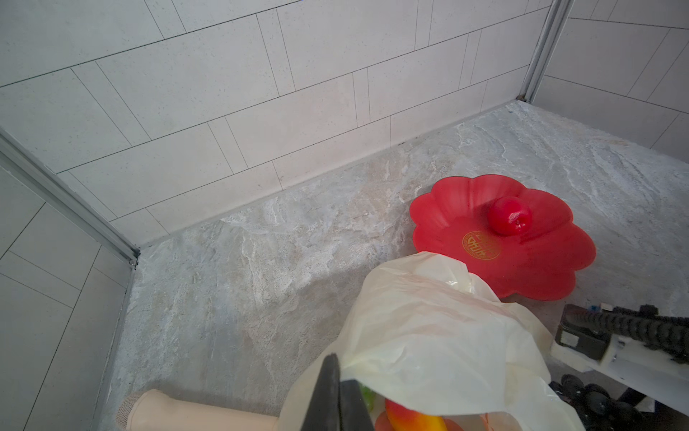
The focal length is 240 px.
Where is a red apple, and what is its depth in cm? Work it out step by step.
Position in the image: (510, 211)
Edge pixels: (509, 196), (509, 235)
Span in pixels = 235 - 196 = 39 px
Real span: about 6.3 cm
Distance from the camera = focal length * real span / span in pixels = 240 * 6.3 / 39 = 38.8 cm
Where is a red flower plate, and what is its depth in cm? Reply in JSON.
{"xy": [527, 264], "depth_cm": 37.3}
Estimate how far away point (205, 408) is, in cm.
31.9
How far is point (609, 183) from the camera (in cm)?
45.6
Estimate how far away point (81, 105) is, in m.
0.413
